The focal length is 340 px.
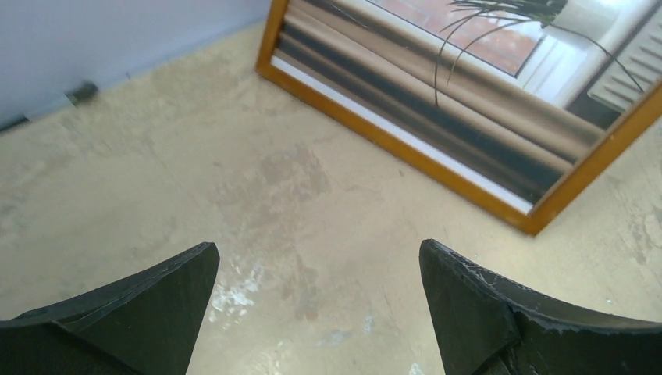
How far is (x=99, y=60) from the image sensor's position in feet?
1.489

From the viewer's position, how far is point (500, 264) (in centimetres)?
40.4

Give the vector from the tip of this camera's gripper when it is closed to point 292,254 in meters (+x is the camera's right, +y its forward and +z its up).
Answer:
(-0.043, 0.245, -0.049)

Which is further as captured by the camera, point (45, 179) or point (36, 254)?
point (45, 179)

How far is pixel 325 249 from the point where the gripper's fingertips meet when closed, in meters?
0.254

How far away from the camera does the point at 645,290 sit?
405 millimetres

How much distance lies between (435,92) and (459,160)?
9.0 centimetres

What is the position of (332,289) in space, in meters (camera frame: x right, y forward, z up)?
(-0.003, 0.381, -0.112)

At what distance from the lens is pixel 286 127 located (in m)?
0.458

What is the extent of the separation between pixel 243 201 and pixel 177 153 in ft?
0.363

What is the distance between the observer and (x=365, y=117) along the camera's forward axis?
0.457 meters

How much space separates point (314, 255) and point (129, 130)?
0.297 meters

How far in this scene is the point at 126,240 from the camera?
0.385 metres

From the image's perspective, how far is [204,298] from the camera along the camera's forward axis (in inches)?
5.28

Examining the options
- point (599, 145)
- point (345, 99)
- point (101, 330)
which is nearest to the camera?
point (101, 330)

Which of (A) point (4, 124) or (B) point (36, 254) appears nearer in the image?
(B) point (36, 254)

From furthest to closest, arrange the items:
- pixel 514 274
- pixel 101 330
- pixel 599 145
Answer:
pixel 514 274
pixel 599 145
pixel 101 330

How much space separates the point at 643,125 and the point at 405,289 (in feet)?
0.964

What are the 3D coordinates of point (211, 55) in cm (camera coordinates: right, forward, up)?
(-18.5, 49.8, 20.3)

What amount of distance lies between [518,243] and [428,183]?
0.438 feet

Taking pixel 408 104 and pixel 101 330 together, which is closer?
pixel 101 330

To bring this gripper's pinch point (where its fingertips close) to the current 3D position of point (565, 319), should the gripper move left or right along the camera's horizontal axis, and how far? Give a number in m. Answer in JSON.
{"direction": "right", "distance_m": 0.052}

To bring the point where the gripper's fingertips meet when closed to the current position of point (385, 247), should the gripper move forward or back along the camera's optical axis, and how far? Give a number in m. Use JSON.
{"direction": "forward", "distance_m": 0.255}

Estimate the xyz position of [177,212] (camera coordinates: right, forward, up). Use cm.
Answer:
(-19.1, 40.3, -2.6)

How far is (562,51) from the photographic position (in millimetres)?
340

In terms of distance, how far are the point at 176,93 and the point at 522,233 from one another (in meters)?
0.500

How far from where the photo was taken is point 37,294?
14.05 inches
